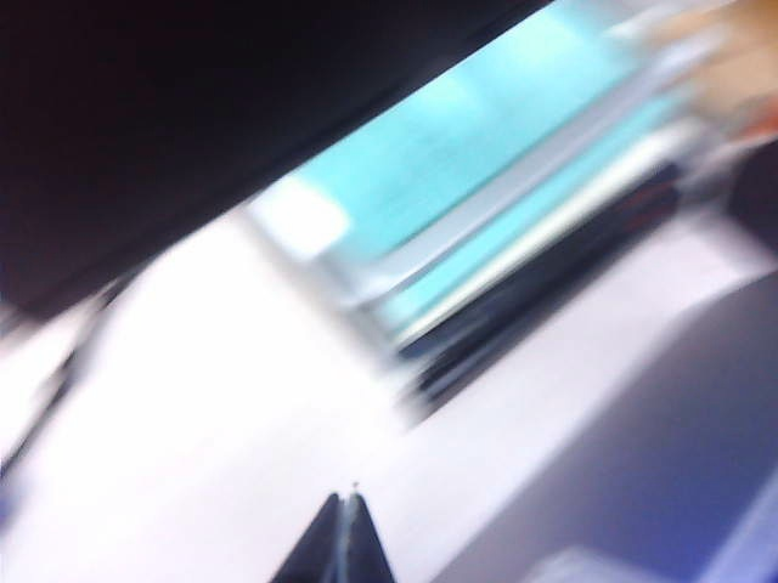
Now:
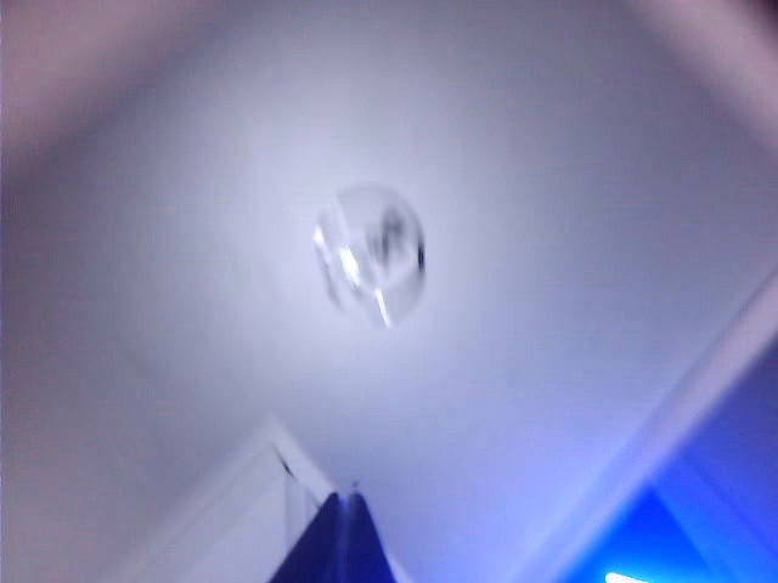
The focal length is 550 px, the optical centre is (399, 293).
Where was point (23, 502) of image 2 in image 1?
out of view
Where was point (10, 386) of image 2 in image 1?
out of view
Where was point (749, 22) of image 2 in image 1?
out of view
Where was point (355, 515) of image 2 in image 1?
on the gripper
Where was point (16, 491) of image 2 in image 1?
out of view
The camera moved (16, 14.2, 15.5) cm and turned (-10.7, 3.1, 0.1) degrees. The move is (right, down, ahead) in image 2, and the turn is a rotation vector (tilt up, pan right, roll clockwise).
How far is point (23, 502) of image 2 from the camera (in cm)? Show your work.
Match in image 1: out of view, so can't triangulate
Depth ≈ 17.8 cm
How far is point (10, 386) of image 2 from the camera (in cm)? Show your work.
Match in image 1: out of view, so can't triangulate
Depth ≈ 18.3 cm
